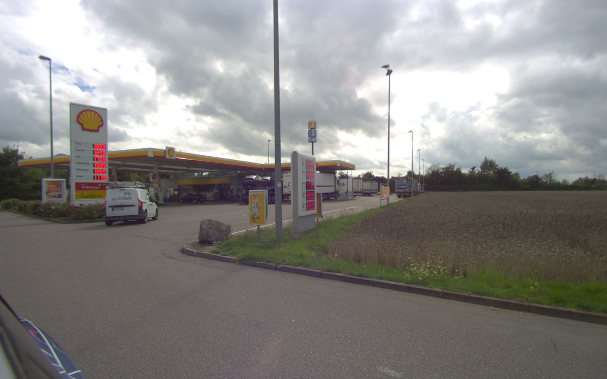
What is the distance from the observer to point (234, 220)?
17209 millimetres

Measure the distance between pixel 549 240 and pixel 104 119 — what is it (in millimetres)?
23982

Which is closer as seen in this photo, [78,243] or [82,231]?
[78,243]

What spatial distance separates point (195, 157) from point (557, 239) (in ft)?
114

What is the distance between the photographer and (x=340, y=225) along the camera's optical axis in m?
11.4

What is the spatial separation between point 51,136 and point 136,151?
704 centimetres

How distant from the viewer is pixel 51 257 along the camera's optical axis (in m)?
7.67

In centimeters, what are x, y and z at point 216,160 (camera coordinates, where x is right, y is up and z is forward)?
(-1034, 338, 3980)

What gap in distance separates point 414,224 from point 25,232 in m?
15.7

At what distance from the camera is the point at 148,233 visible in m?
12.3

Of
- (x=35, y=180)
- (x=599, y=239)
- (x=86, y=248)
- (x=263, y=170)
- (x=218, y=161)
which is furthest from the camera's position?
(x=35, y=180)

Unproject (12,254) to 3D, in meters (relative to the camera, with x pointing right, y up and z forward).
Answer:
(-7.43, -1.66, 8.20)

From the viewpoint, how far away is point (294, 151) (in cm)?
970

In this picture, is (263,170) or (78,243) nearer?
(78,243)

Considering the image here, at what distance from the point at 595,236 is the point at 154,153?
105ft

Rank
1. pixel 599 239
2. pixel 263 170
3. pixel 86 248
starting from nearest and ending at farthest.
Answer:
1. pixel 599 239
2. pixel 86 248
3. pixel 263 170

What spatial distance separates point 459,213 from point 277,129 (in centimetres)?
788

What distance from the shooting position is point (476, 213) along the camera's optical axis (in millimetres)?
11616

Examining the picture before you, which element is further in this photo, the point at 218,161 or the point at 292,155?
the point at 218,161

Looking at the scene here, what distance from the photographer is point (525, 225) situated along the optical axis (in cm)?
892

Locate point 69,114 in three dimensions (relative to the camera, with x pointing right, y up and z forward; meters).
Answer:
(-14.38, 4.49, 19.81)

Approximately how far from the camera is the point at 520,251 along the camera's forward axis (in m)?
5.92

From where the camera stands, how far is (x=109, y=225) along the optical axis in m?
15.6
